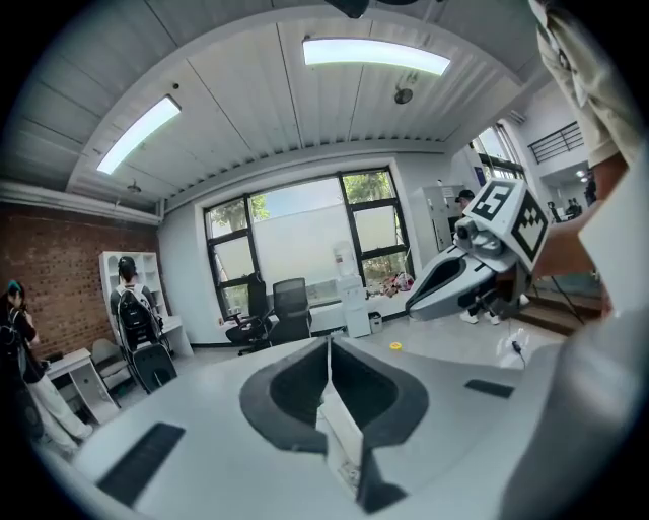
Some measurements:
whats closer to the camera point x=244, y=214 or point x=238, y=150 point x=238, y=150
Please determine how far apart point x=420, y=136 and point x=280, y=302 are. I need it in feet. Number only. 11.6
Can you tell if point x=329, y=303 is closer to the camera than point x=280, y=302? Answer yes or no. no
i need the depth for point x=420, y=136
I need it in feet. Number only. 6.5
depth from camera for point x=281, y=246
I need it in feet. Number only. 8.3
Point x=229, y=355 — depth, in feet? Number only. 6.2
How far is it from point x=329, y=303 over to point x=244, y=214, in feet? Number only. 7.1
